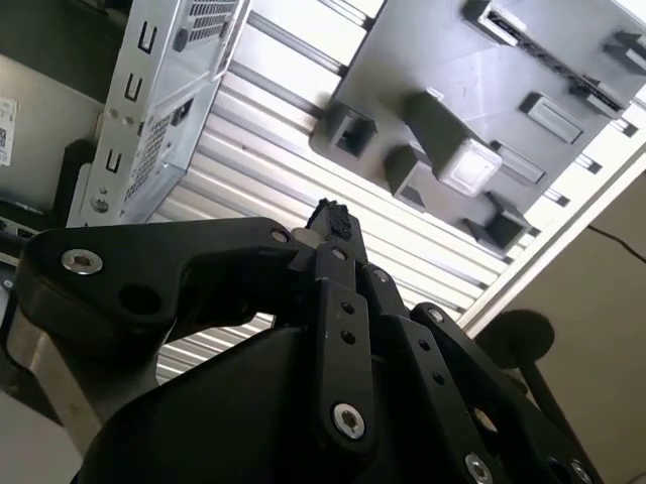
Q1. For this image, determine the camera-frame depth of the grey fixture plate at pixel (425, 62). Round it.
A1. approximately 0.31 metres

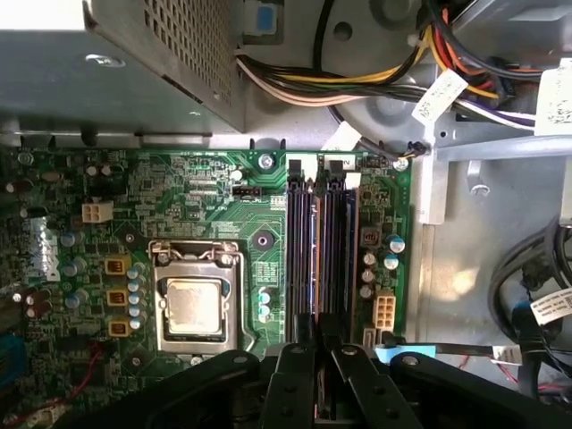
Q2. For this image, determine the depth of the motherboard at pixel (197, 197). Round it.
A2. approximately 0.19 metres

